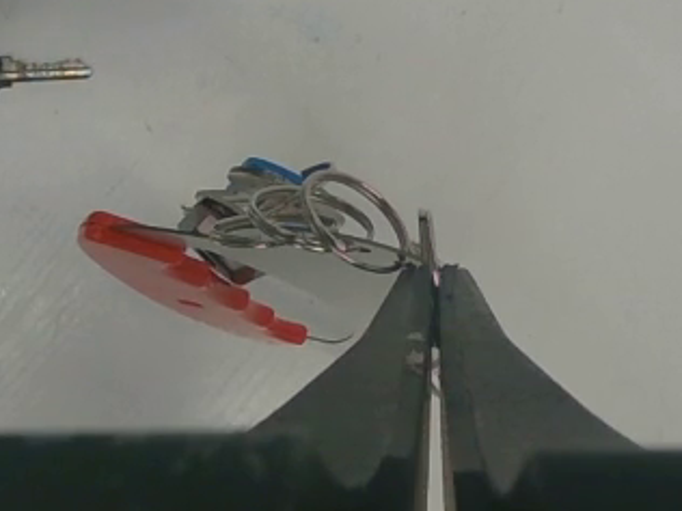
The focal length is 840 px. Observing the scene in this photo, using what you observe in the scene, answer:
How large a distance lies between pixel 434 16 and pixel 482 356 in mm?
295

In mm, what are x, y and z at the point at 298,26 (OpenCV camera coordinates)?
(-17, -96, 351)

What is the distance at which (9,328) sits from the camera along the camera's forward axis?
1.016 feet

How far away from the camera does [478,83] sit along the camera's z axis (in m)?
0.371

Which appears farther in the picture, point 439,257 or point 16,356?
point 439,257

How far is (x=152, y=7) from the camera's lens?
335mm

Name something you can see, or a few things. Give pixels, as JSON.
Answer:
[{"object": "red band", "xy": [171, 268]}]

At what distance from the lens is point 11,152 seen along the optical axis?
0.316m

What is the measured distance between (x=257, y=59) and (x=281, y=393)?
0.133m

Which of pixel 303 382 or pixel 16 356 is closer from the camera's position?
pixel 16 356

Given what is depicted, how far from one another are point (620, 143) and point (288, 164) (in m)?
0.162

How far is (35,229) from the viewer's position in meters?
0.315

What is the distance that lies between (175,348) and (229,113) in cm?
9.3

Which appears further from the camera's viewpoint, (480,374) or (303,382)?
(303,382)

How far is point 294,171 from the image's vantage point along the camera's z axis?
0.340 metres

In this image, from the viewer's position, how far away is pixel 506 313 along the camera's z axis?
36.2 cm

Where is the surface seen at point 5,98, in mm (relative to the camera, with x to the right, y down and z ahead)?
(-121, -58, 317)

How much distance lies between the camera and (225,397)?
0.327 meters
